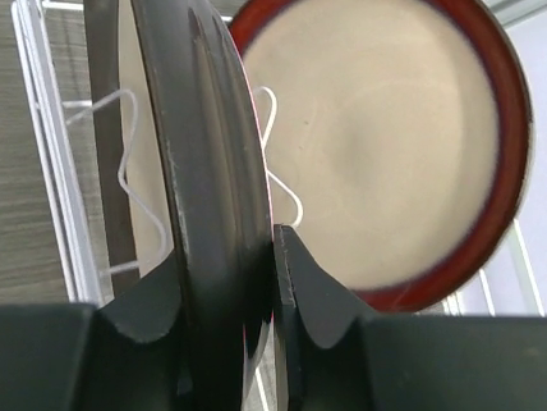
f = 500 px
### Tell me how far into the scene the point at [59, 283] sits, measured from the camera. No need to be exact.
about 28 centimeters

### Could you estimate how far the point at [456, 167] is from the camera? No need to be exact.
about 25 centimeters

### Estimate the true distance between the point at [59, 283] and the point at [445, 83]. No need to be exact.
about 23 centimeters

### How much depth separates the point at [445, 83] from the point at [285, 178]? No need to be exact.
about 6 centimeters

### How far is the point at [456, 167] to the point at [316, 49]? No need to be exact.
about 10 centimeters

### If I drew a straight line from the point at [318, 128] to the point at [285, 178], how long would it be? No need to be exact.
about 4 centimeters

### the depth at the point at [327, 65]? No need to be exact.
about 28 centimeters

